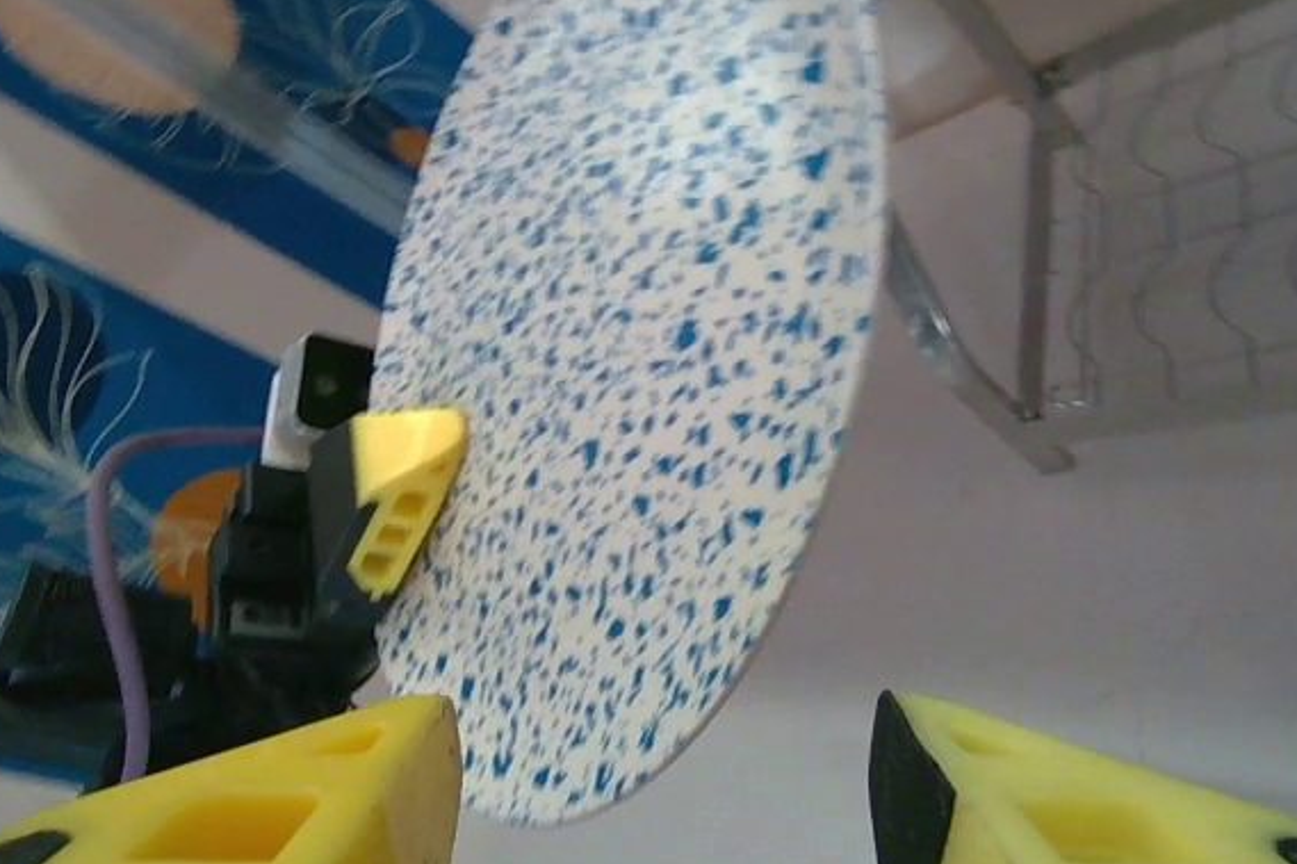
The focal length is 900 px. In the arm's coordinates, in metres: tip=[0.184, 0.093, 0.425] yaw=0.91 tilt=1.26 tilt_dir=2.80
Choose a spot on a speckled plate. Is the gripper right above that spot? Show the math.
Speckled plate: at (637, 274)
Where the gripper would land: below the picture
Gap right in the picture ≈ -0.043 m
Gap up in the picture ≈ 0.129 m
Picture right, in the arm's axes = (cos(yaw), sin(yaw)) = (cos(0.91), sin(0.91)) = (0.614, 0.790)
Picture up, in the arm's axes = (-sin(yaw), cos(yaw)) = (-0.790, 0.614)
Move = gap right · picture right + gap up · picture up = -0.043 · (0.614, 0.790) + 0.129 · (-0.790, 0.614) = (-0.128, 0.045) m
Target = tip + move = (0.184, 0.093) + (-0.128, 0.045) = (0.056, 0.138) m
Distance to move = √((-0.128)² + 0.045²) = 0.136 m
Lined up (within 0.02 m)? 0.136 ≥ 0.02, so no
